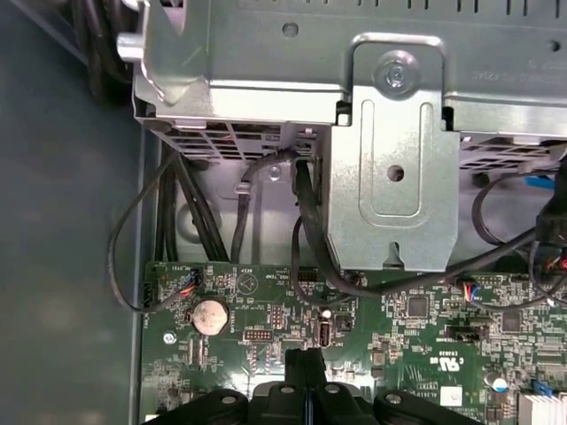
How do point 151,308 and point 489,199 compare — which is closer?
point 151,308

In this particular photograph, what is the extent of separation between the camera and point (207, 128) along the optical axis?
14.5 centimetres

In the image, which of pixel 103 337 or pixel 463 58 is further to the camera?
pixel 103 337

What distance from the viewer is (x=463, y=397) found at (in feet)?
0.69

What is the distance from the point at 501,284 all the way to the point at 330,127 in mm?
160

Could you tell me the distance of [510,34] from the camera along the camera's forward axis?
0.13 metres

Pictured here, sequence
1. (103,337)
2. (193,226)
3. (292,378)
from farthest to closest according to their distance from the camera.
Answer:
(193,226) → (103,337) → (292,378)

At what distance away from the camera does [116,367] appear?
18.1cm

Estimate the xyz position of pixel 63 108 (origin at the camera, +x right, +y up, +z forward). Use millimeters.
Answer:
(-80, 40, 127)

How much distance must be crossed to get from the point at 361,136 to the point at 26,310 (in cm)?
12.8

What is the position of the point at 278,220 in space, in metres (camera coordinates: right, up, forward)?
(-0.002, -0.002, 0.223)

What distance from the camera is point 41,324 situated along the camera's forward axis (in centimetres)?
11.9

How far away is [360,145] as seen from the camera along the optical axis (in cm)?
12.9

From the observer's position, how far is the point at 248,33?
0.419ft

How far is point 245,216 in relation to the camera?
0.730ft

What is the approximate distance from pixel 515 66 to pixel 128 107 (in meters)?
0.17

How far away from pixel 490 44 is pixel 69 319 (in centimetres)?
19.2

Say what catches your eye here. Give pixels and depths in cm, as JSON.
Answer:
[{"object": "grey-blue case wall", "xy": [62, 222], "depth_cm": 13.0}]
